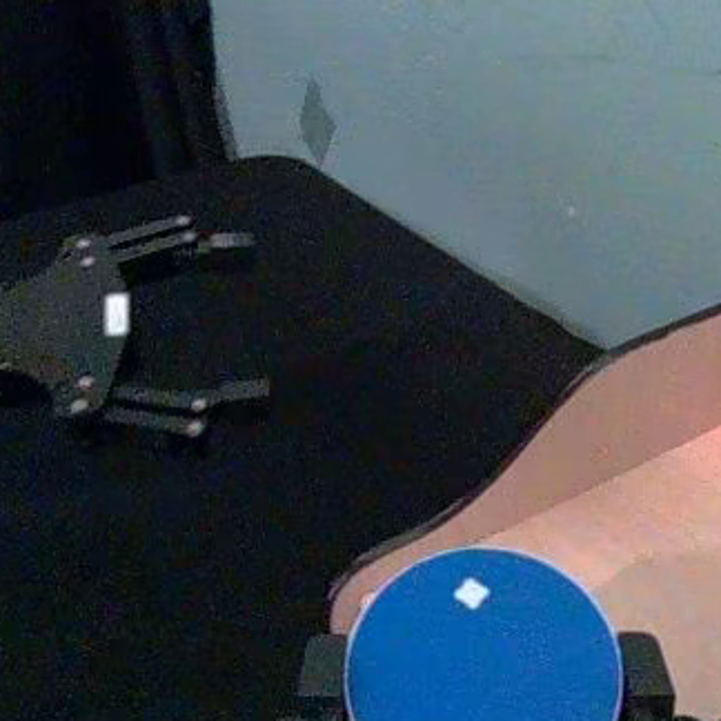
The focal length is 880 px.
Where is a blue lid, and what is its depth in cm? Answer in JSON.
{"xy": [484, 657], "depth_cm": 14.9}
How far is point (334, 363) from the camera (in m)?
0.546
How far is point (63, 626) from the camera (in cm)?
38.4
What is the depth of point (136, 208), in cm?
75.4
